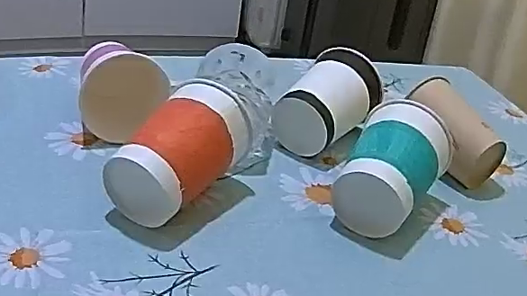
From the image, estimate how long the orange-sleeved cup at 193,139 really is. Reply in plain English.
About 11.1 centimeters.
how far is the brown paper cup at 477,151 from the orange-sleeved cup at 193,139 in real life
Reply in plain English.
It comes to 23.5 centimeters.
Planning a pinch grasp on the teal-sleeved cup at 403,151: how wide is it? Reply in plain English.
Roughly 6.0 centimeters.
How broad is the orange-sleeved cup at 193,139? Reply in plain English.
It's about 5.8 centimeters across.
